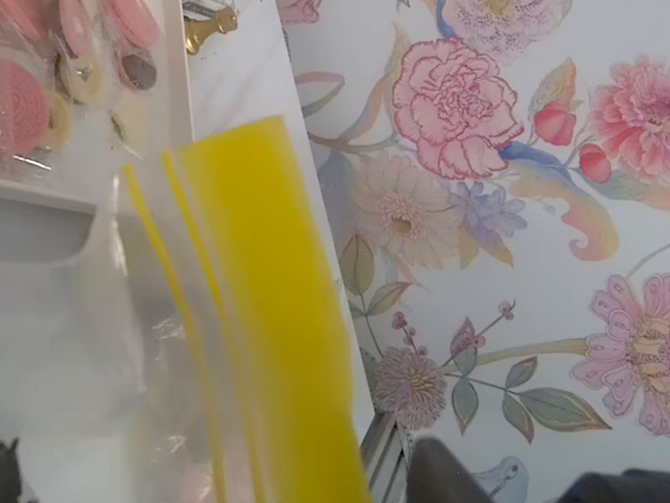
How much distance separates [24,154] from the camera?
0.254 metres

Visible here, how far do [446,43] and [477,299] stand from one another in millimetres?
273

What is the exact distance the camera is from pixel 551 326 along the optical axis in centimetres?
73.7

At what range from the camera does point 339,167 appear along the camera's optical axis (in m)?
0.765

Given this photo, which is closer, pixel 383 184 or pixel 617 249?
pixel 617 249

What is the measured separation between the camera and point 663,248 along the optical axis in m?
0.695

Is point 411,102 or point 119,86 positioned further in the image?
point 411,102

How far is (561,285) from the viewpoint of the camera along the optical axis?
0.726m

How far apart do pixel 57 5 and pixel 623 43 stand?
0.585 m

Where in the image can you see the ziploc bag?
(14, 355)

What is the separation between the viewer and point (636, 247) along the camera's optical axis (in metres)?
0.700

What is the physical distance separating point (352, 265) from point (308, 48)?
0.258m

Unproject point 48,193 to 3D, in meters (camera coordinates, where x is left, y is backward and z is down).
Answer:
(0.135, -0.268, -0.025)

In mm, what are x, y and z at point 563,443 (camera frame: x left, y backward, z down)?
(-231, -757, 181)

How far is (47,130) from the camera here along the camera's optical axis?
0.269 meters

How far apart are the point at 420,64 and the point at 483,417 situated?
380mm

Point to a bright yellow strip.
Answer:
(286,355)

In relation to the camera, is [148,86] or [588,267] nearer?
[148,86]

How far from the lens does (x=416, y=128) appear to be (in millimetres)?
733
